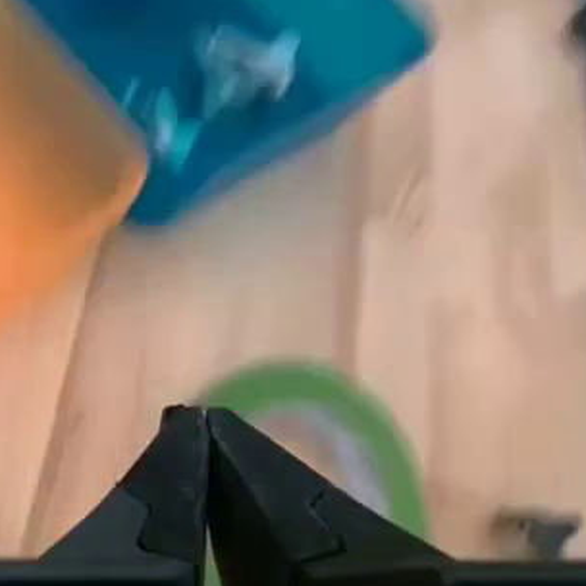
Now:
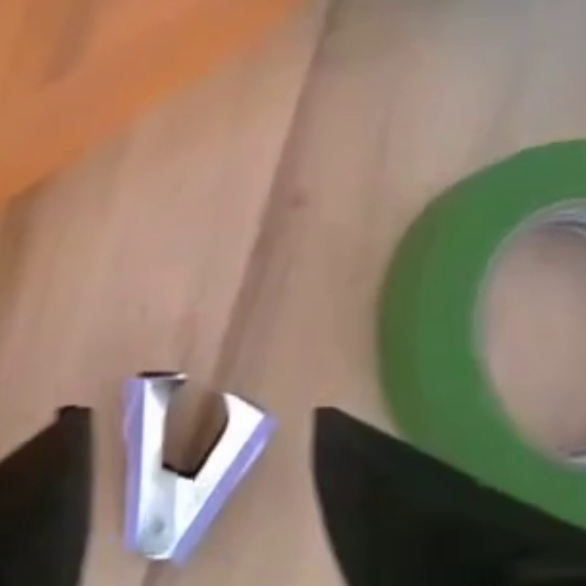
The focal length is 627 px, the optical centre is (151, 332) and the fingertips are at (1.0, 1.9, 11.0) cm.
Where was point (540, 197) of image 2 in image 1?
[269, 395]
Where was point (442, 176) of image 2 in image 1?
[194, 381]
